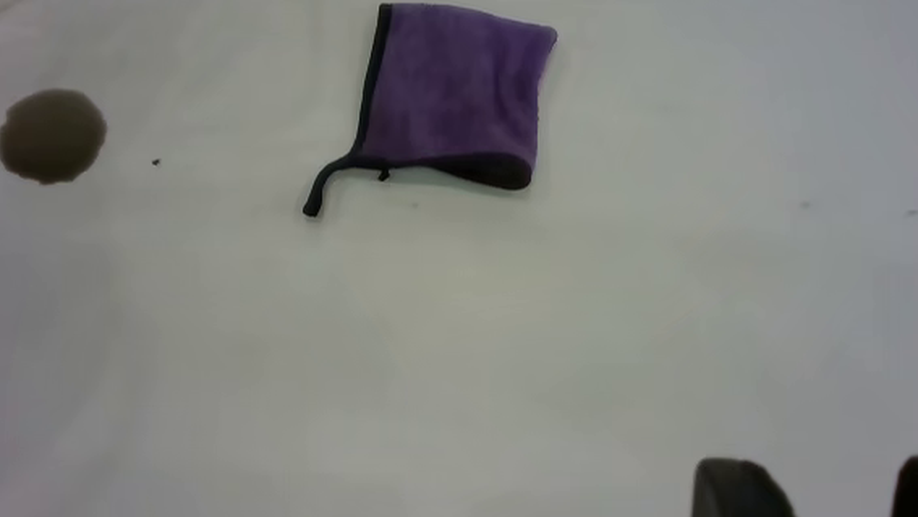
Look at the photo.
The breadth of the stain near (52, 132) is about 5.8 cm.
